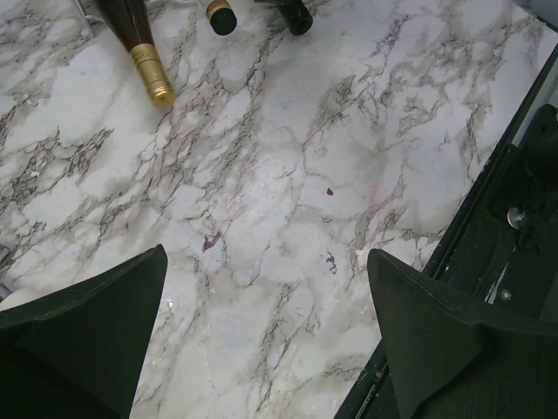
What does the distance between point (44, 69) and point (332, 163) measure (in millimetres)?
353

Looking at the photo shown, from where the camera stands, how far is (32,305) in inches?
3.35

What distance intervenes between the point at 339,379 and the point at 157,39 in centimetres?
44.9

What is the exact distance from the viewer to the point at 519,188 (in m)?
0.434

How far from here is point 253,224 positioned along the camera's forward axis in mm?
378

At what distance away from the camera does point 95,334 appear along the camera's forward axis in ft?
0.301

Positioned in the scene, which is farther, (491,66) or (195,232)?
(491,66)

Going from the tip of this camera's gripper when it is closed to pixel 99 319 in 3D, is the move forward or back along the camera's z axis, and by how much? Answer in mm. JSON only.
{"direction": "back", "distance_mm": 55}

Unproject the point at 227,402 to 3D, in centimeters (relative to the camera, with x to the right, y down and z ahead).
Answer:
(-5.3, 18.3, 32.8)

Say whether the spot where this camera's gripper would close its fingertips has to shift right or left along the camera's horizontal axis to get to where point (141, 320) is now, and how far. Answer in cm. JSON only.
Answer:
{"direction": "left", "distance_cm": 4.4}

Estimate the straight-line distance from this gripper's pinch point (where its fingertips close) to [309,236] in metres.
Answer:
0.239

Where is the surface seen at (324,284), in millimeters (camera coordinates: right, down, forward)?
(47, 77, 373)

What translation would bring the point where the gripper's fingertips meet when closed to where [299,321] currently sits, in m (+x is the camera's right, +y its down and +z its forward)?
(0.025, 0.094, 0.209)

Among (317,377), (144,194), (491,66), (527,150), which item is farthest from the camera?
(491,66)

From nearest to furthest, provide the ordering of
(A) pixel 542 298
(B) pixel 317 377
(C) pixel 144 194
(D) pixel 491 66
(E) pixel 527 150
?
1. (B) pixel 317 377
2. (C) pixel 144 194
3. (A) pixel 542 298
4. (E) pixel 527 150
5. (D) pixel 491 66

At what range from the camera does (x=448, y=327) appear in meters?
0.080

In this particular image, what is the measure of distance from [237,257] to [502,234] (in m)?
0.325

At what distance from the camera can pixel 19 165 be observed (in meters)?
0.359

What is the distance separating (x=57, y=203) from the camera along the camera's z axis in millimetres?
354

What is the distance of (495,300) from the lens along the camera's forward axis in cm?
39.3

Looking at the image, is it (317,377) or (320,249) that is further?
(320,249)

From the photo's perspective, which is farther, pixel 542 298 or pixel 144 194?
pixel 542 298

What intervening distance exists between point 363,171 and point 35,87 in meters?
0.391

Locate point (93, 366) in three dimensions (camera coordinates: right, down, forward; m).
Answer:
(-0.051, 0.041, 0.091)

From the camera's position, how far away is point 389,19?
0.487 meters

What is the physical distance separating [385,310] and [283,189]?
27.8 centimetres

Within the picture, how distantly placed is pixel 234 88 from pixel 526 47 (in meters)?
0.449
